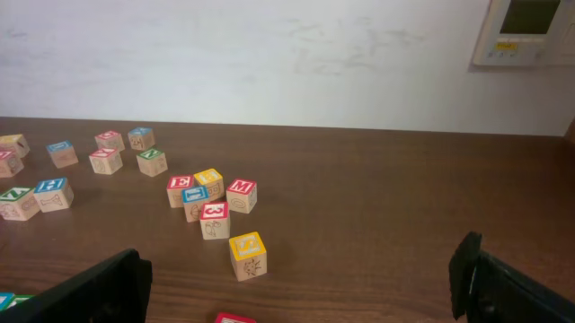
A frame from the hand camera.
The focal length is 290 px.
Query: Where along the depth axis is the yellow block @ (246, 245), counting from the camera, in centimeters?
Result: about 28.8 centimeters
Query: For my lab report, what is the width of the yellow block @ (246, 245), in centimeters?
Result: about 2.9 centimeters
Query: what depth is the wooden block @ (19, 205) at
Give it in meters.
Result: about 0.345 meters
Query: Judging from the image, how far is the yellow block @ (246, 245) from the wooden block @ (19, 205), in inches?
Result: about 11.3 inches
